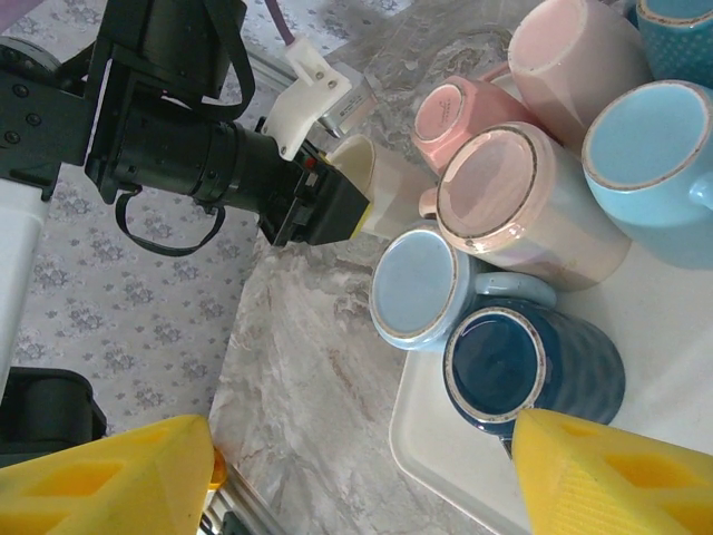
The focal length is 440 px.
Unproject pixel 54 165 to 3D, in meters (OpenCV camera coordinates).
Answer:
(-0.164, -0.055, 0.232)

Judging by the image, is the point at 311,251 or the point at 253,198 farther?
the point at 311,251

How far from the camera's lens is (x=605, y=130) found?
0.742ft

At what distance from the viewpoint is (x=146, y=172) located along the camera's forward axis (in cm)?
26.1

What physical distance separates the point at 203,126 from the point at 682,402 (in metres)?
0.34

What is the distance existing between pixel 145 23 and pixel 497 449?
369 mm

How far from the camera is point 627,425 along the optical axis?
27.4cm

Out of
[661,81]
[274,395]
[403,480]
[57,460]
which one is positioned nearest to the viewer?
[57,460]

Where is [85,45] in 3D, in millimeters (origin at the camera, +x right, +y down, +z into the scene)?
(-424, -347, 670)

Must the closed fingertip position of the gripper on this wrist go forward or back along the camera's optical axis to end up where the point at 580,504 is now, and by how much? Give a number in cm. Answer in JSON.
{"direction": "back", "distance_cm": 2.6}

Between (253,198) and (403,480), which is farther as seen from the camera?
(403,480)

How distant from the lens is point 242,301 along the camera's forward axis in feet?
2.58

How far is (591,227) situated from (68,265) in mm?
723

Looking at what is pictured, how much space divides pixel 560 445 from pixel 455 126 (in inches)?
10.50

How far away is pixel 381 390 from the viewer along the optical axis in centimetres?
45.6

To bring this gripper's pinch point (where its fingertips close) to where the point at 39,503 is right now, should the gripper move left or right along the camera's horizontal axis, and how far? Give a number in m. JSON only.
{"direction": "left", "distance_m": 0.045}

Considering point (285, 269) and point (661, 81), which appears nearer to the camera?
point (661, 81)

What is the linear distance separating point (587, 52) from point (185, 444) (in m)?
0.29

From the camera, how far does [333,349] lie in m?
0.54

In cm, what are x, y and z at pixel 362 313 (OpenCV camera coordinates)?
(0.5, 5.4, 51.2)

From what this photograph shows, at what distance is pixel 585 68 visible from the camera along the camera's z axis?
263 mm

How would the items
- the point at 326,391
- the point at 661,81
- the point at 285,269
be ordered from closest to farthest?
the point at 661,81 → the point at 326,391 → the point at 285,269

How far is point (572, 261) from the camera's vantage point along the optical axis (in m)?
0.28

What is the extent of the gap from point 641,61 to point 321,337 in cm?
43.2

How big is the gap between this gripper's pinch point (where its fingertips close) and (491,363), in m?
0.20

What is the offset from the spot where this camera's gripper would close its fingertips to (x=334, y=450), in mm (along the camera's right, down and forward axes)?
(-27, 171, 397)

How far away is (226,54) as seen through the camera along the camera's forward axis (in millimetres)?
256
